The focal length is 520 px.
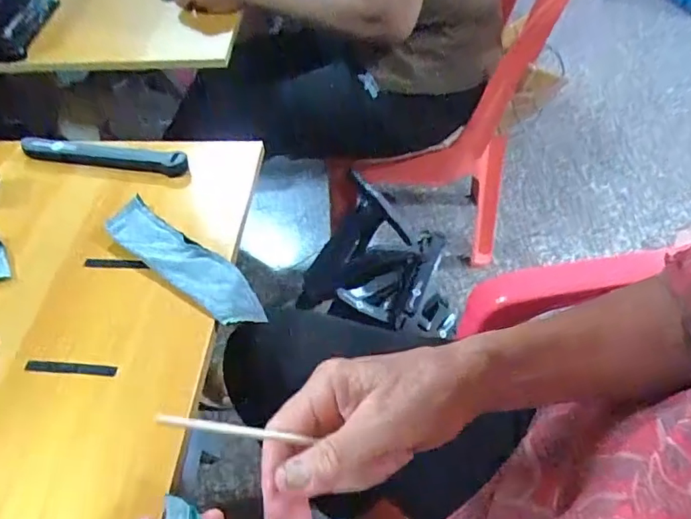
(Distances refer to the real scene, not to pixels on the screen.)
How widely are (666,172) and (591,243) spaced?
14.80 inches

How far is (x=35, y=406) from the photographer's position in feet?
1.356

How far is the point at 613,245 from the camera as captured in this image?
120.8cm

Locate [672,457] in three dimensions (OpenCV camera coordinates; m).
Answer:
(0.182, 0.110, 0.289)

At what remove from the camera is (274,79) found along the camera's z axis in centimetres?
87.9

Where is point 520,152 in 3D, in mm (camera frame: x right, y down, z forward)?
(491, -300, 1453)

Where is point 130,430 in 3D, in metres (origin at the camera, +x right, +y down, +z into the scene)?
(-0.186, 0.148, 0.450)

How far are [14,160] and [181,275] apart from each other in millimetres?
304

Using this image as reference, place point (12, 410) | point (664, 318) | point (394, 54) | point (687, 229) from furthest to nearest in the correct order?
point (687, 229), point (394, 54), point (12, 410), point (664, 318)

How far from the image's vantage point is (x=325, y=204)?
4.294 ft

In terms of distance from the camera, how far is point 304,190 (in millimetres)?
1312

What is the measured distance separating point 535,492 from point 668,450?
5.22 inches

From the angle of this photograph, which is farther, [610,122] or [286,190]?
[610,122]

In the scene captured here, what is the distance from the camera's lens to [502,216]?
1255 mm

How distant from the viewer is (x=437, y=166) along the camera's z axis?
3.061 ft

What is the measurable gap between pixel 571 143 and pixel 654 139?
0.238 m

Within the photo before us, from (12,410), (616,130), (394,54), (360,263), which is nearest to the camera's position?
(12,410)

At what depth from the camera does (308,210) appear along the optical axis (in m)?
1.330

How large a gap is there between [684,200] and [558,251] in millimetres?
387

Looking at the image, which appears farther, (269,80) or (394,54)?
(269,80)

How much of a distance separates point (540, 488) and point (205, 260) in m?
0.342

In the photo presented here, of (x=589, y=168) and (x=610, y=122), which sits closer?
(x=589, y=168)

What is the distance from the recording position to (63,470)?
1.361 ft
